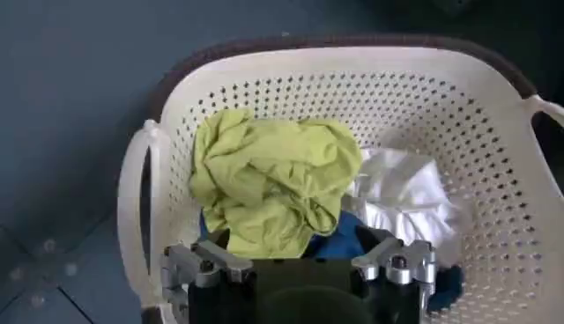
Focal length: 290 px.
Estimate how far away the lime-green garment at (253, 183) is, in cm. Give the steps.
Physical size: about 17.8 cm
Edge pixels: (192, 176), (341, 195)
Apparent size = sqrt((341 - 192)^2 + (195 - 176)^2) = 150 px
Distance = focal length * physical size / apparent size = 290 * 17.8 / 150 = 34.4 cm
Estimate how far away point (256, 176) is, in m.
0.317
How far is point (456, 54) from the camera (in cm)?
29.6
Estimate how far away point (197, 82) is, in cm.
26.9
